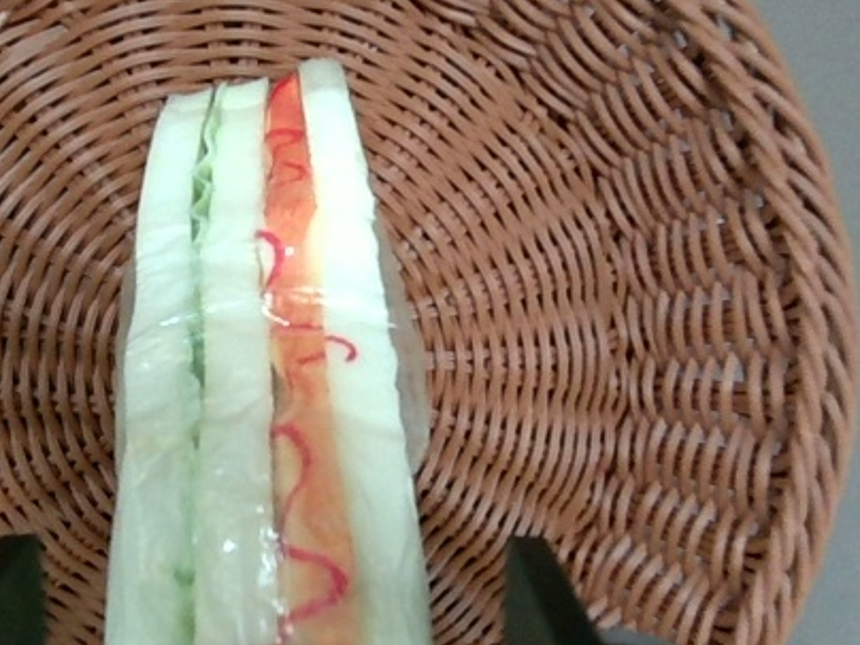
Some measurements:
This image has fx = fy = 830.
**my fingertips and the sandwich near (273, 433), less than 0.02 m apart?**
no

